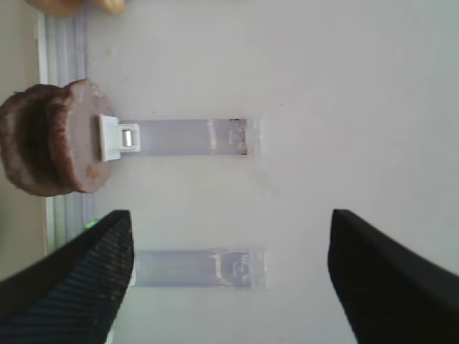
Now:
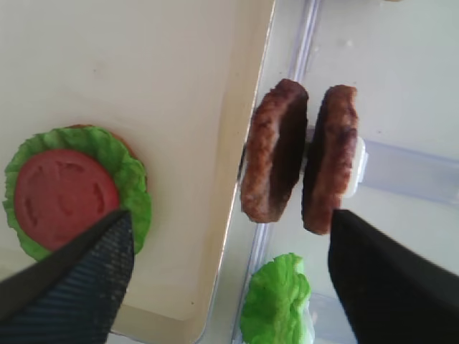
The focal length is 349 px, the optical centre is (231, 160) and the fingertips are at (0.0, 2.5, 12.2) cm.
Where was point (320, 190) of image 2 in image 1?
[54, 155]
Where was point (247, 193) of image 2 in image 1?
[8, 170]
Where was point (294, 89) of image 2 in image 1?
[41, 90]
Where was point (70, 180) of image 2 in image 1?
out of view
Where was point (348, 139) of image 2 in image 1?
[56, 112]
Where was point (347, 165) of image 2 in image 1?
[60, 130]
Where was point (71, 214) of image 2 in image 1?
out of view
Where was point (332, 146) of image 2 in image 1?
[50, 120]
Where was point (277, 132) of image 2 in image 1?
[13, 120]
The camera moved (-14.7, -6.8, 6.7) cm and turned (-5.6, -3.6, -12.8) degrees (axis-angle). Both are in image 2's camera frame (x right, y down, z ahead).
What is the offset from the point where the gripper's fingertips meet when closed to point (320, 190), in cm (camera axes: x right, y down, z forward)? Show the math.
In image 1: (54, 155)
Lens distortion: small
Corrected for the turn = (54, 155) rotated by (5.6, 3.6, 12.8) degrees = (88, 85)
Disparity in x = 88 − 320 = -232 px
Pixels from centre = 88 − 231 = -143 px
Depth = (focal length × move right − pixels from centre × move ahead) ÷ disparity = (349 × (-14.7) − (-143) × 6.7) ÷ (-232) = (-5130.3 − (-958.1)) ÷ (-232) = -4172.2 ÷ (-232) = 18.0 cm
Right of the camera = (x − centre x) × depth ÷ focal length = (320 − 231) × 18.0 ÷ 349 = 4.6 cm
Down from the camera = (y − centre y) × depth ÷ focal length = (190 − 160) × 18.0 ÷ 349 = 1.5 cm
Offset = (right, down, depth) − fingertips = (4.6, 1.5, 18.0) − (0.0, 2.5, 12.2) = (4.6, -1.0, 5.8) cm
Is that point where the fingertips would close? no
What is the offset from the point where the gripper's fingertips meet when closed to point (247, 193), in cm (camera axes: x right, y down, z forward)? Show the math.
In image 1: (8, 170)
Lens distortion: small
Corrected for the turn = (8, 170) rotated by (5.6, 3.6, 12.8) degrees = (43, 90)
Disparity in x = 43 − 247 = -204 px
Pixels from centre = 43 − 231 = -188 px
Depth = (focal length × move right − pixels from centre × move ahead) ÷ disparity = (349 × (-14.7) − (-188) × 6.7) ÷ (-204) = (-5130.3 − (-1259.6)) ÷ (-204) = -3870.7 ÷ (-204) = 19.0 cm
Right of the camera = (x − centre x) × depth ÷ focal length = (247 − 231) × 19.0 ÷ 349 = 0.9 cm
Down from the camera = (y − centre y) × depth ÷ focal length = (193 − 160) × 19.0 ÷ 349 = 1.8 cm
Offset = (right, down, depth) − fingertips = (0.9, 1.8, 19.0) − (0.0, 2.5, 12.2) = (0.9, -0.7, 6.8) cm
Is that point where the fingertips would close? no
